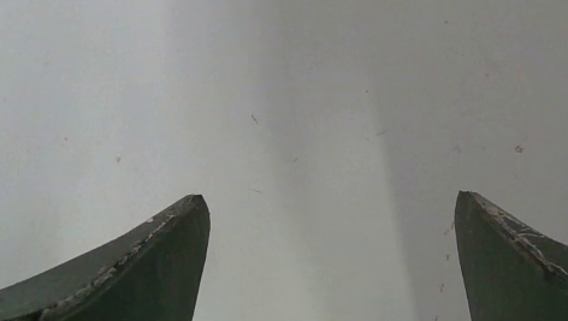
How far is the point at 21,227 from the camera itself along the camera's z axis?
0.942ft

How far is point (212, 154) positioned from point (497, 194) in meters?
0.154

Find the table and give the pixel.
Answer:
[303, 34]

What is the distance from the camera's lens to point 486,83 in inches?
11.15

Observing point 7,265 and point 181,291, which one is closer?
point 181,291

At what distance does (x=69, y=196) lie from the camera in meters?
0.290

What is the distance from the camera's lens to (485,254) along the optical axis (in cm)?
11.7

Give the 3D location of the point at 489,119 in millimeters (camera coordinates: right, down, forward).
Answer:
(114, -23, 276)

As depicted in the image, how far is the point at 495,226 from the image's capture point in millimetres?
110

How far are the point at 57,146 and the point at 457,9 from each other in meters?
0.245

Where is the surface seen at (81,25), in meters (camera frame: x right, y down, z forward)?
(-0.122, -0.083, 0.326)

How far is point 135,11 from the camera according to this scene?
0.325 meters

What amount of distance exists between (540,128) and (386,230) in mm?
103

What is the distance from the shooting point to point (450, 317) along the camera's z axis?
0.807 ft

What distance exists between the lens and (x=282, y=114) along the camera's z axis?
11.47 inches

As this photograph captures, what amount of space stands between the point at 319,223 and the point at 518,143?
0.381ft

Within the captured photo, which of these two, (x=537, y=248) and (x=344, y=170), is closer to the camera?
(x=537, y=248)
